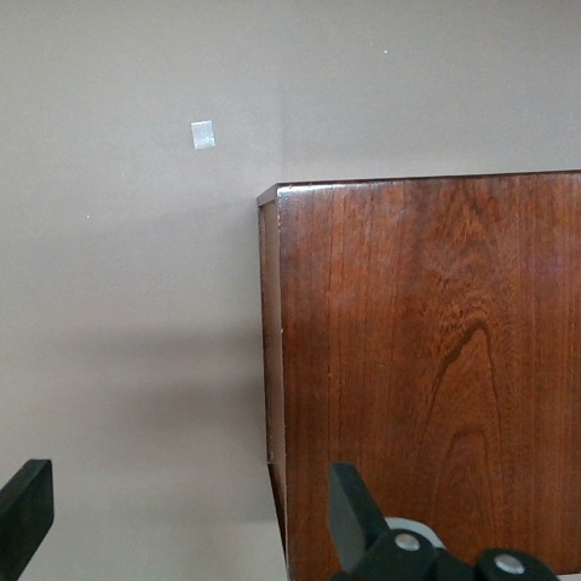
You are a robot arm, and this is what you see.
What is the two-direction offset between the gripper axis and the wooden box at (433, 303)? Report lengths in centimeters. Roughly is fine. Tell me briefly.
Go 17 cm to the right and 4 cm up.
Can you tell how far the wooden box at (433, 303) is from the camera? Report lengths in centimeters. Roughly is fine. Tell me briefly.
Roughly 36 cm.
